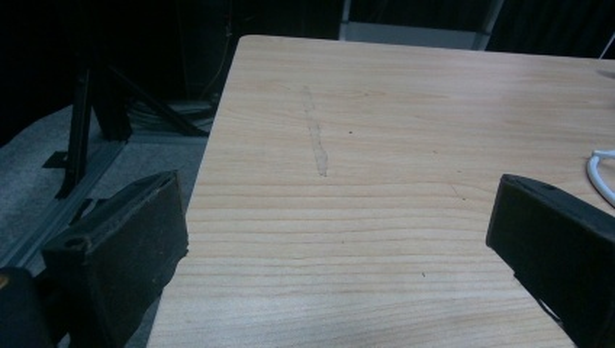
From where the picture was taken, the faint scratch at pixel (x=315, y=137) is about 26.8 cm away.
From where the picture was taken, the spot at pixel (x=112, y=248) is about 6.1 cm away.
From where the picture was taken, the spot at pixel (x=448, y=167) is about 25.0 cm away.
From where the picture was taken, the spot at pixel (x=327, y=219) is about 19.7 cm away.
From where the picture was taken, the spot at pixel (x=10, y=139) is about 118.7 cm away.
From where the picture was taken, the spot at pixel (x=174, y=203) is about 8.4 cm away.
